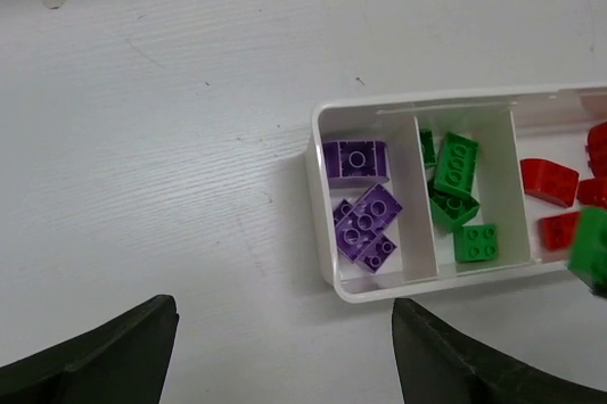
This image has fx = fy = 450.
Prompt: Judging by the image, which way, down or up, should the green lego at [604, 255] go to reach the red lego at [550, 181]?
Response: Up.

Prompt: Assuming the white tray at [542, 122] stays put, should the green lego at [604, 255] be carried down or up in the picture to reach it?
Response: Up.

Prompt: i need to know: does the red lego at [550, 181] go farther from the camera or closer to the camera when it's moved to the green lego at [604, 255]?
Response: Closer.

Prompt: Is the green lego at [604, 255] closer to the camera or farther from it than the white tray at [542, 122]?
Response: Closer.

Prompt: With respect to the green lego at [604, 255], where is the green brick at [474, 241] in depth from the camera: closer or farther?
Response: Farther.

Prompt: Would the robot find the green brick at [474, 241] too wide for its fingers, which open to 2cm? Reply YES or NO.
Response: YES.

